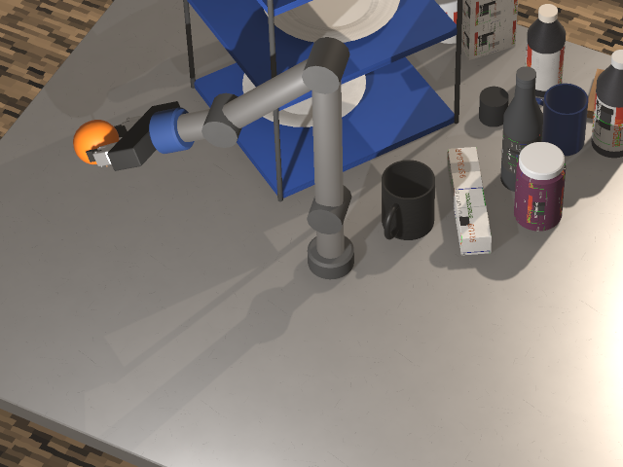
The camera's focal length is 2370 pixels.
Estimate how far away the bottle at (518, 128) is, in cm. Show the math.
Actual size ≈ 5.7 cm
Endpoints: (504, 127), (542, 130)
Apparent size = √((542 − 504)² + (130 − 127)²) = 38 px
Distance = focal length × actual size ÷ apparent size = 2370 × 5.7 ÷ 38 = 355.5 cm
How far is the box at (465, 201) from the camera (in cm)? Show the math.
Actual size ≈ 4.6 cm
Endpoints: (454, 203), (483, 198)
Apparent size = √((483 − 454)² + (203 − 198)²) = 29 px
Distance = focal length × actual size ÷ apparent size = 2370 × 4.6 ÷ 29 = 375.9 cm
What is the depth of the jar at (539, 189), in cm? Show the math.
Actual size ≈ 14.0 cm
Endpoints: (537, 230), (542, 142)
Apparent size = √((542 − 537)² + (230 − 142)²) = 88 px
Distance = focal length × actual size ÷ apparent size = 2370 × 14.0 ÷ 88 = 377.0 cm
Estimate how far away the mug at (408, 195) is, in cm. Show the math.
Actual size ≈ 12.2 cm
Endpoints: (408, 160), (408, 239)
Apparent size = 239 − 160 = 79 px
Distance = focal length × actual size ÷ apparent size = 2370 × 12.2 ÷ 79 = 366.0 cm
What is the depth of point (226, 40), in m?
3.623
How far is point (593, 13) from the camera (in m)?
4.998
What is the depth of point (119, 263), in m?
3.609
